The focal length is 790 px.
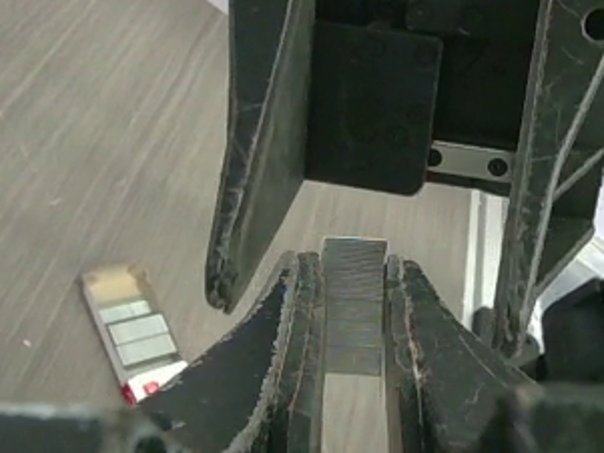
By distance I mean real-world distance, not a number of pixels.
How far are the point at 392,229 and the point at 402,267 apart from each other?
53.5 cm

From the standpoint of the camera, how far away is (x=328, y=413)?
1.698 ft

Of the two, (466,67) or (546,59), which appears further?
(466,67)

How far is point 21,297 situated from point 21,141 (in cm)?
10.9

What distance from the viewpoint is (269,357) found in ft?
0.310

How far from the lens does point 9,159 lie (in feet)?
1.602

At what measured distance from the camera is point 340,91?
226 millimetres

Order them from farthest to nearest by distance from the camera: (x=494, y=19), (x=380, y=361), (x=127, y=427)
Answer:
(x=494, y=19) > (x=380, y=361) > (x=127, y=427)

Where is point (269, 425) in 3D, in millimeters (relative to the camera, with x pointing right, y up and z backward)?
(-3, -17, -71)

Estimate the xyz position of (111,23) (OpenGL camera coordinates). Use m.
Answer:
(-0.145, 0.156, -0.606)

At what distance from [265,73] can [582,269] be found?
687 millimetres

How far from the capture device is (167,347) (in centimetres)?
47.3

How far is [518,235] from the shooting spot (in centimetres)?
16.3

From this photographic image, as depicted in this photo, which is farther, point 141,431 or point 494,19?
point 494,19

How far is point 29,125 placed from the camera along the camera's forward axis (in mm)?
511

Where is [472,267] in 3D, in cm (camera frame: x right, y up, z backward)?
(15.3, -3.6, -69.8)

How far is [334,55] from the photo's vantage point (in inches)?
8.74

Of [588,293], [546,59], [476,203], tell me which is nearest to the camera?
[546,59]

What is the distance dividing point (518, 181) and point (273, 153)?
59 millimetres

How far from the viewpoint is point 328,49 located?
22.2cm

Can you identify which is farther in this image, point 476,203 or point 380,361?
point 476,203

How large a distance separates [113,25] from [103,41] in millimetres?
23

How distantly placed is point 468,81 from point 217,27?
1.608 feet
